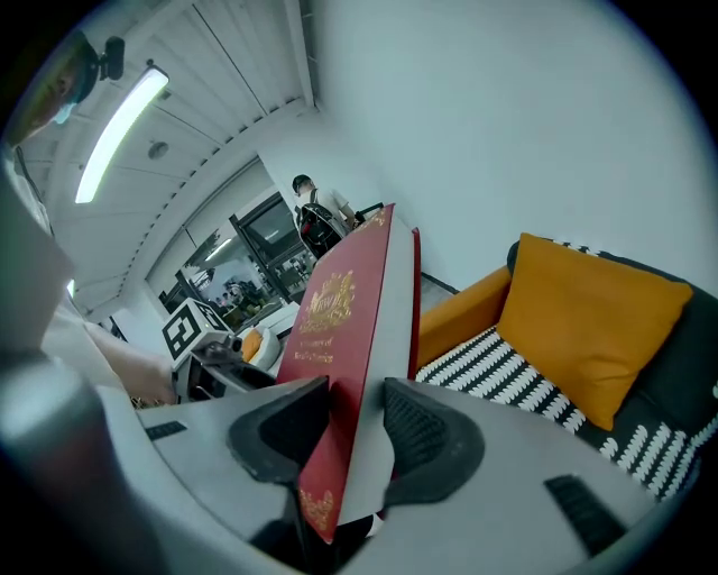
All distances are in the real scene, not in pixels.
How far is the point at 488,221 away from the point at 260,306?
337.4 centimetres

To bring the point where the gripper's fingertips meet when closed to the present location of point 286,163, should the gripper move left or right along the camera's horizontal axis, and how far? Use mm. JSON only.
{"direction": "left", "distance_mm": 896}

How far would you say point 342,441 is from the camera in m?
0.090

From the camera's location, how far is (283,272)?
2.601 m

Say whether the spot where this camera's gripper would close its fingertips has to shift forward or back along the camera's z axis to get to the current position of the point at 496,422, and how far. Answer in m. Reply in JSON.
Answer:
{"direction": "back", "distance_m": 0.064}

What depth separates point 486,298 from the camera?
0.561 m

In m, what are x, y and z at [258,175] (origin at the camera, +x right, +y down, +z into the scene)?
(-1.423, -1.616, 1.945)

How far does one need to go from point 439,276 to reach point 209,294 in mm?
3589

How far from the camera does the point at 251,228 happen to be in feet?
7.455

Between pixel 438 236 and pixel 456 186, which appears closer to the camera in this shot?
pixel 456 186

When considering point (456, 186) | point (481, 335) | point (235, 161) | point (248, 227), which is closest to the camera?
point (481, 335)

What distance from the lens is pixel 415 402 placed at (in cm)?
7.2

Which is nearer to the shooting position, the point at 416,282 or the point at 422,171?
the point at 416,282

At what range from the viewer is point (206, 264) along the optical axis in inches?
89.55

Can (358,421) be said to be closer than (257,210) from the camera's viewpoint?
Yes

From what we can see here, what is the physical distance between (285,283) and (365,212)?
1.734 metres

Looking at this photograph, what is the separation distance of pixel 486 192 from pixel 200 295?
3.946m

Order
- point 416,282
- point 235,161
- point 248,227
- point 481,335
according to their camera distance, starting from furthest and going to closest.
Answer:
point 248,227
point 235,161
point 481,335
point 416,282

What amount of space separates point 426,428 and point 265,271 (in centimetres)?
282.1

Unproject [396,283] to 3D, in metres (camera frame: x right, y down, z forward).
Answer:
(0.028, -0.004, 0.125)

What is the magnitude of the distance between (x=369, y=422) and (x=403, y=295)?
0.093 meters

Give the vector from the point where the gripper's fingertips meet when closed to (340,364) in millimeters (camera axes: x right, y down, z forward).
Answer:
(-6, -1, 5)

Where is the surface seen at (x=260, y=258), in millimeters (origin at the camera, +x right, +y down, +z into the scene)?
(-1517, -476, 2400)

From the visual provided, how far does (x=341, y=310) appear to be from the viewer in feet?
0.430

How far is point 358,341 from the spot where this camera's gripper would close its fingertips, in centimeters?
2.0

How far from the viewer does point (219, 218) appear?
2.043 meters

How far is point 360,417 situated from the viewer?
0.308 ft
